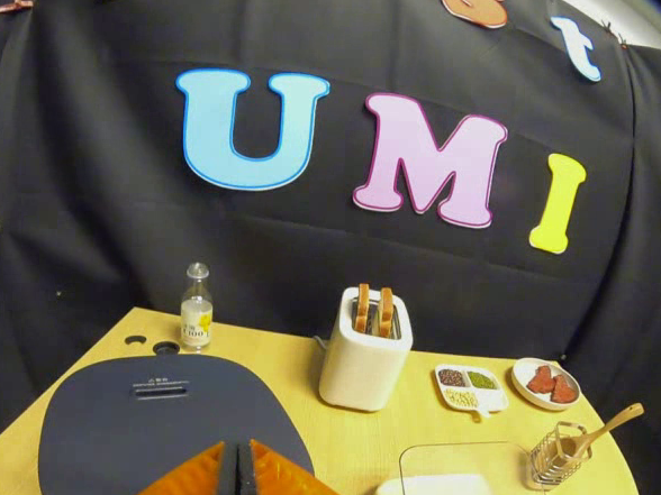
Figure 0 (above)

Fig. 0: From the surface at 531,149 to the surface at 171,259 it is 0.893 m.
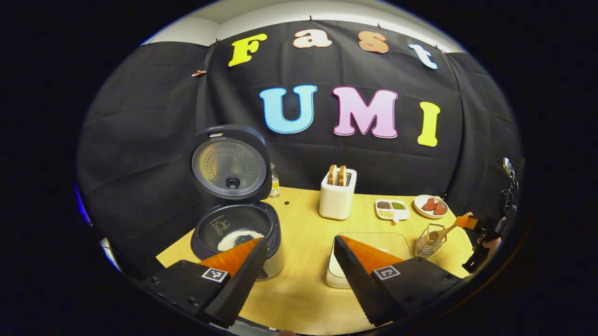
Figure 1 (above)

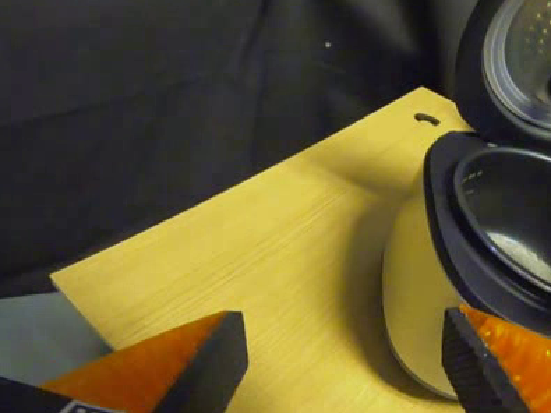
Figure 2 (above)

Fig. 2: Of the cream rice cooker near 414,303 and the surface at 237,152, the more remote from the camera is the surface at 237,152.
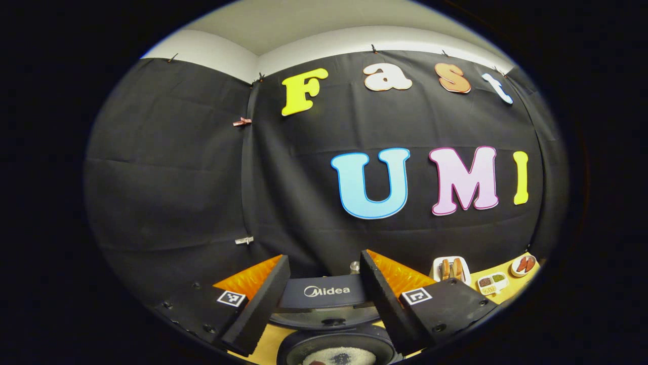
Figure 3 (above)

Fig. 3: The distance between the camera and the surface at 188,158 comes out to 0.506 m.
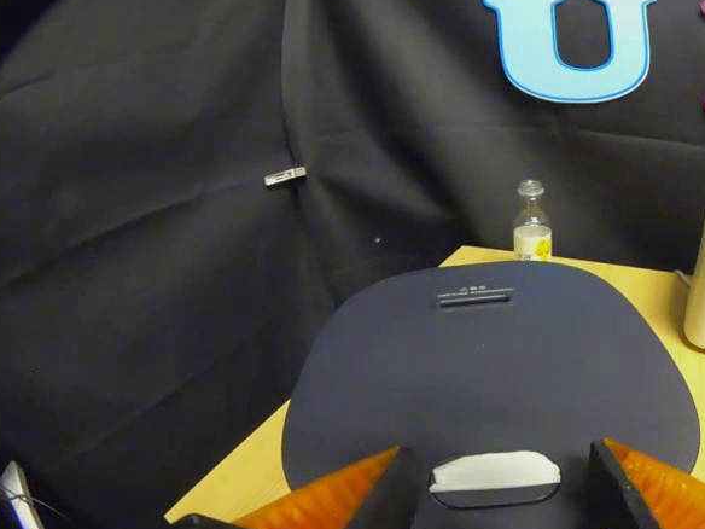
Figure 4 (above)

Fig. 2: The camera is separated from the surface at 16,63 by 0.556 m.
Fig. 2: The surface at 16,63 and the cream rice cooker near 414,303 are 0.629 m apart.
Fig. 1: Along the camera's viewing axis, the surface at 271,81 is 0.678 m out.
